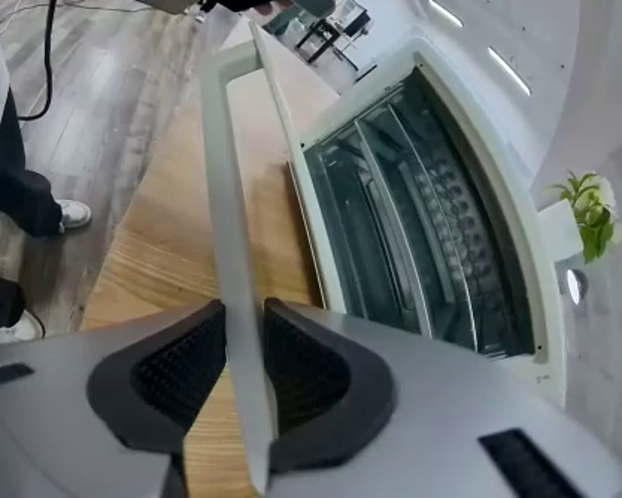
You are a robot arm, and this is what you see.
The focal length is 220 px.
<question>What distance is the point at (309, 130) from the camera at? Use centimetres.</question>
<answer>Depth: 30.1 centimetres.</answer>
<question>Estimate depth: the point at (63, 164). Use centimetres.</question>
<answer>It's 52.2 centimetres away.</answer>
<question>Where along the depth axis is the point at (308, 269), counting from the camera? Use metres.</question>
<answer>0.347 metres or so.</answer>
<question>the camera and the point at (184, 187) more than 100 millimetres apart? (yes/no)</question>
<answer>Yes.</answer>
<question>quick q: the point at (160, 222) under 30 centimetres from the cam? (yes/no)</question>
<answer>Yes.</answer>
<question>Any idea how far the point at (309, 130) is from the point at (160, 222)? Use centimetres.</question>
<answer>It comes to 24.0 centimetres.</answer>
